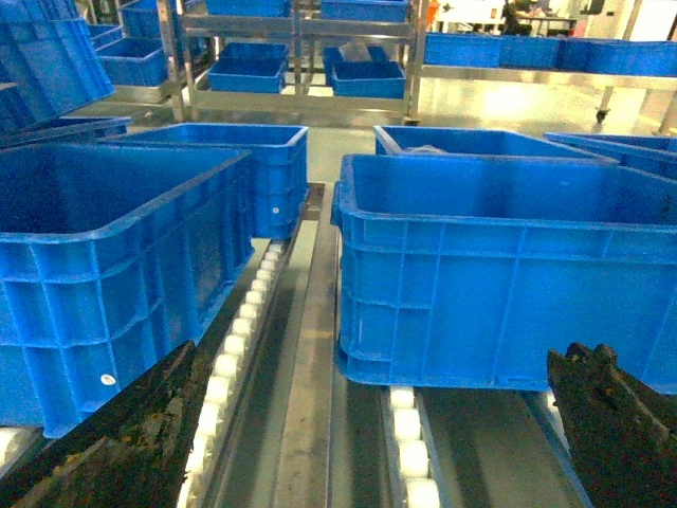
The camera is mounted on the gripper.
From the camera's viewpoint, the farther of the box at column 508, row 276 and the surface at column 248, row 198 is the surface at column 248, row 198.
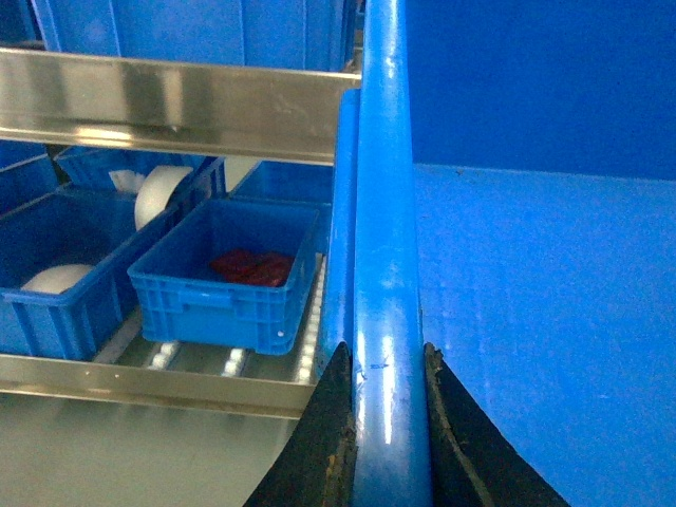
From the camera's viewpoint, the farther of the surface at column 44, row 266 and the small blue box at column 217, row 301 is the surface at column 44, row 266.
